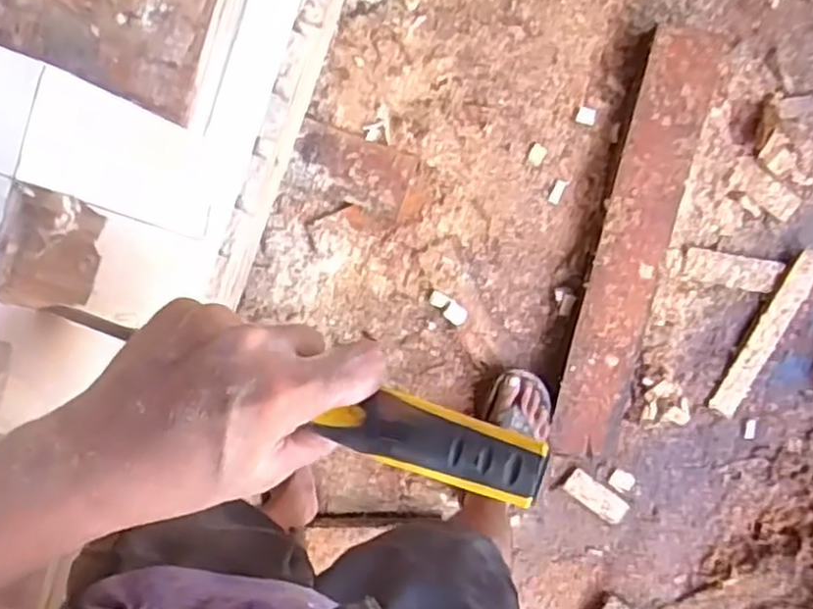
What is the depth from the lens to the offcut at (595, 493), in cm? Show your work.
Edges: (567, 476), (624, 517)
Actual size across the line of sight: about 12.0 cm
Apparent size = sqrt((624 - 567)^2 + (517 - 476)^2) = 70 px
Focal length: about 730 px
Depth = focal length * actual size / apparent size = 730 * 12.0 / 70 = 125.1 cm
